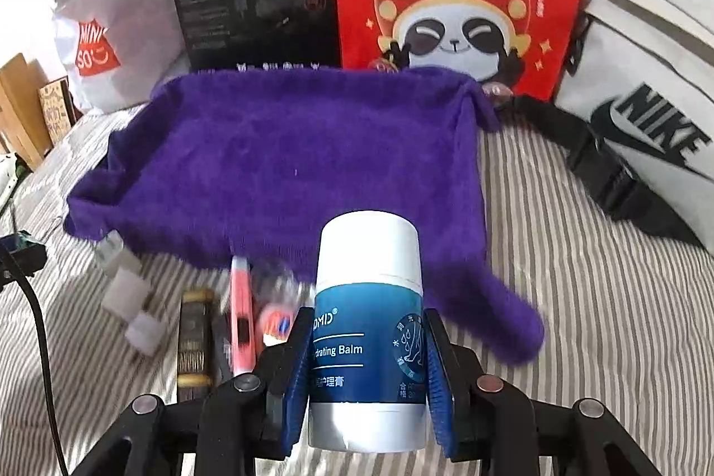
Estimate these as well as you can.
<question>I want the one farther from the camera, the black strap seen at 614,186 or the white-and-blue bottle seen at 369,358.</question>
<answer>the black strap</answer>
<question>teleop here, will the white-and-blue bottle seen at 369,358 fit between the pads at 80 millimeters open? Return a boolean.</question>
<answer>true</answer>
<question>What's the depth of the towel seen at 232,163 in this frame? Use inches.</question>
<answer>11.0 inches</answer>
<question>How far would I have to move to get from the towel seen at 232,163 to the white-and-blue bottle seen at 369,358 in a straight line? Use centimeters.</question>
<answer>24.3 centimeters</answer>
